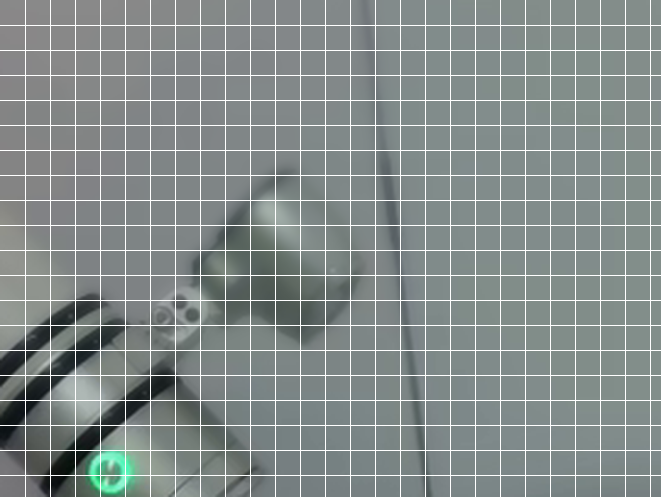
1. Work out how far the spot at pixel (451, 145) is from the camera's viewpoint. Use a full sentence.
The distance between the lens and the spot at pixel (451, 145) is 30.1 inches.
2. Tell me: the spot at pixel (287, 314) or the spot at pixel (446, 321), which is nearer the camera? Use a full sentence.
Checking the spot at pixel (287, 314) against the spot at pixel (446, 321), the one with less depth is the spot at pixel (287, 314).
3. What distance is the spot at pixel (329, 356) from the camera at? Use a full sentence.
Judging by eye, the spot at pixel (329, 356) is 30.8 inches from the camera.
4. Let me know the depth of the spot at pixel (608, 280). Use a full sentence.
The distance from the camera to the spot at pixel (608, 280) is 31.1 inches.
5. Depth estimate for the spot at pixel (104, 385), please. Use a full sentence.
The spot at pixel (104, 385) lies at roughly 18.2 inches from the camera.
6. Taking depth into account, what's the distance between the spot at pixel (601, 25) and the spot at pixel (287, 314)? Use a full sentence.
The distance of the spot at pixel (601, 25) from the spot at pixel (287, 314) is about 12.9 inches.
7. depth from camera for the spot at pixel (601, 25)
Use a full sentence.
The spot at pixel (601, 25) sits 29.9 inches from the camera.
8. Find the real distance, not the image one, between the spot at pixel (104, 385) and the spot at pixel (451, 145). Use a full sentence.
The spot at pixel (451, 145) lies at a distance from the spot at pixel (104, 385) of about 13.5 inches.
